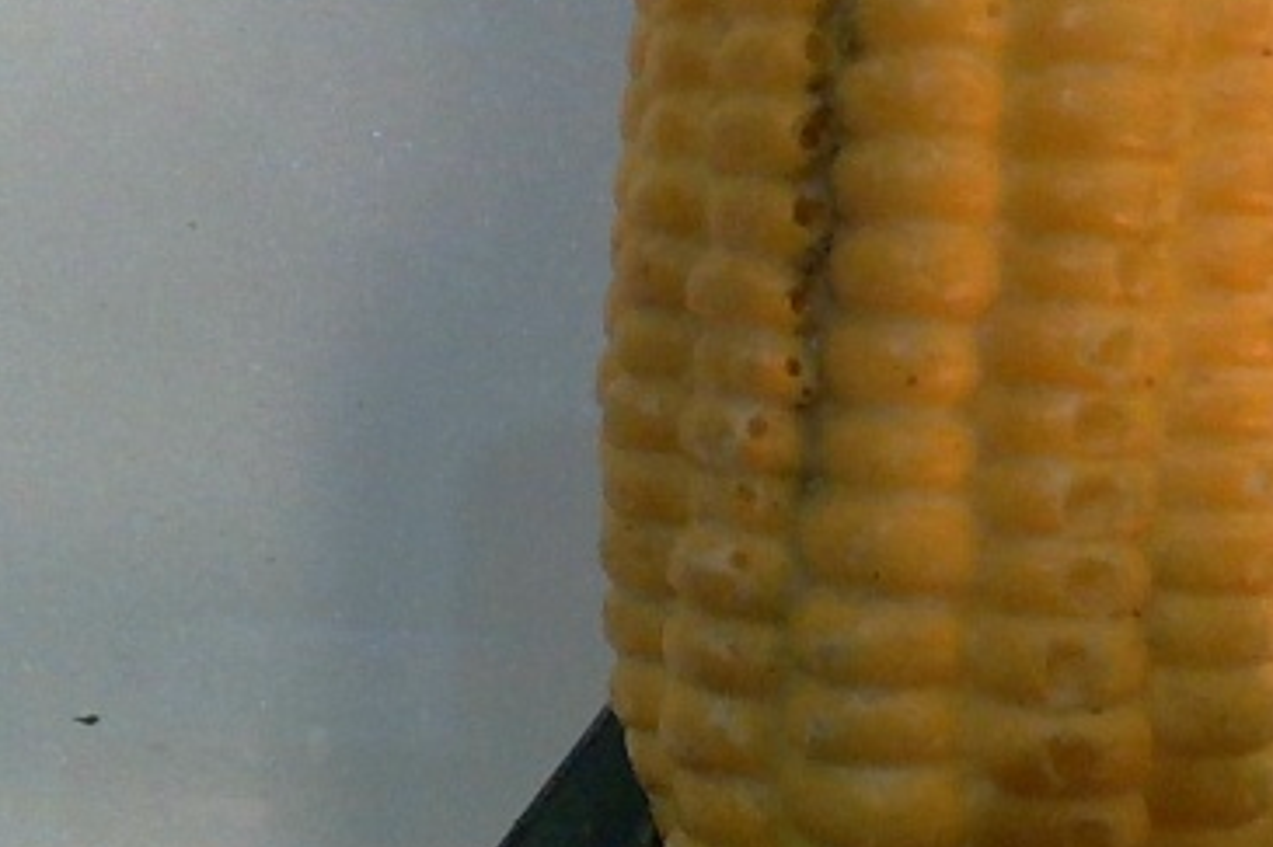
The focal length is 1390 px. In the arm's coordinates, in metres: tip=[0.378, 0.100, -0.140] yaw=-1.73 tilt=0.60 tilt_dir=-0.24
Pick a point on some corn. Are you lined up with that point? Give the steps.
Corn: at (1023, 78)
Going straight down, the gripper lands at: (943, 666)
Offset right in the image ~ -0.002 m
Offset up in the image ~ 0.032 m
Image right, in the arm's axes = (cos(yaw), sin(yaw)) = (cos(-1.73), sin(-1.73)) = (-0.159, -0.987)
Image up, in the arm's axes = (-sin(yaw), cos(yaw)) = (0.987, -0.159)
Move = offset right * image right + offset up * image up = -0.002 * (-0.159, -0.987) + 0.032 * (0.987, -0.159) = (0.032, -0.003) m
Goal = tip + move = (0.378, 0.100) + (0.032, -0.003) = (0.410, 0.097) m
Distance to move = sqrt(0.032**2 + (-0.003)**2) = 0.032 m
Lined up (within 0.02 m)? 0.032 >= 0.02, so no
